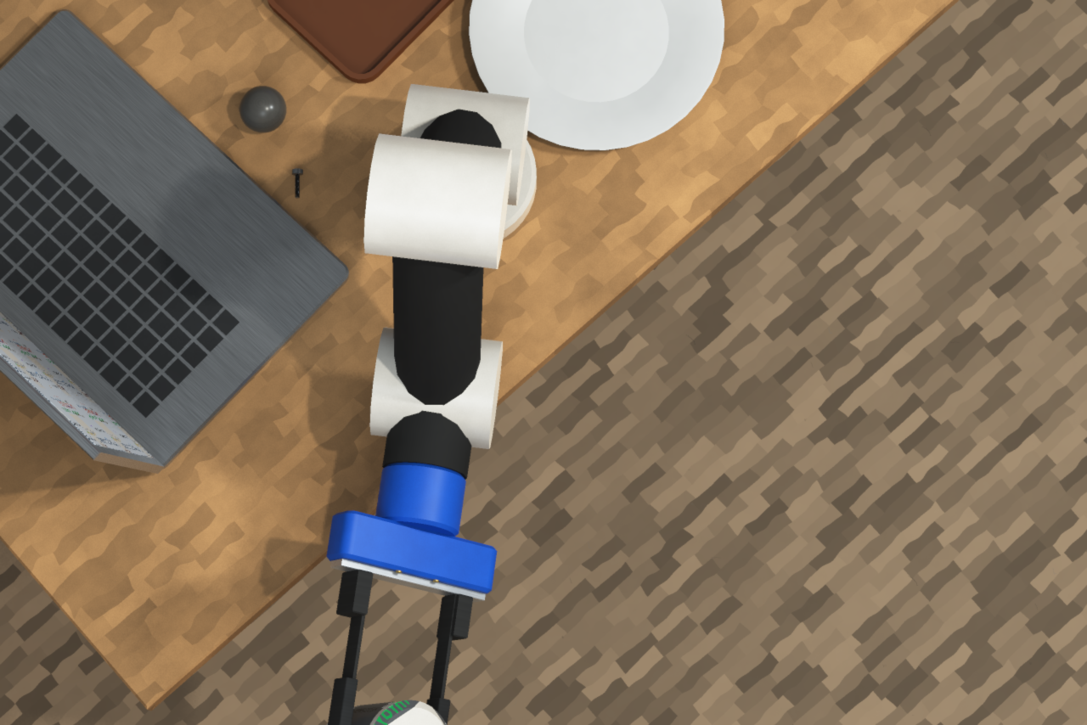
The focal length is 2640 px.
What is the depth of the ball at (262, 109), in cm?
219.1
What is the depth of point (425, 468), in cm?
205.3
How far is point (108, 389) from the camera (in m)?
2.19
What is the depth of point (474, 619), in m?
3.03
